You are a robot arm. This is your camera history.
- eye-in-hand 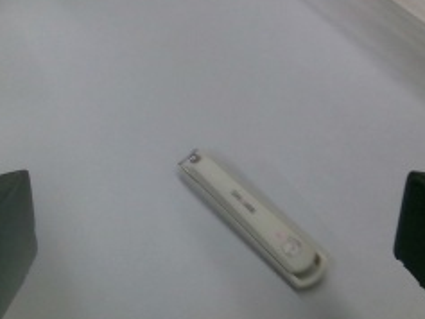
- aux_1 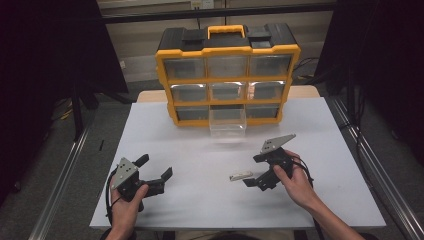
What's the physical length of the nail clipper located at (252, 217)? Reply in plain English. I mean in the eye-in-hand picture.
Roughly 0.072 m.
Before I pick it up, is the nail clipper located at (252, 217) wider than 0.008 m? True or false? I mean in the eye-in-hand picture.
True
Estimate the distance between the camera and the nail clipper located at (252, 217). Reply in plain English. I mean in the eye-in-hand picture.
Estimated at 0.152 m.
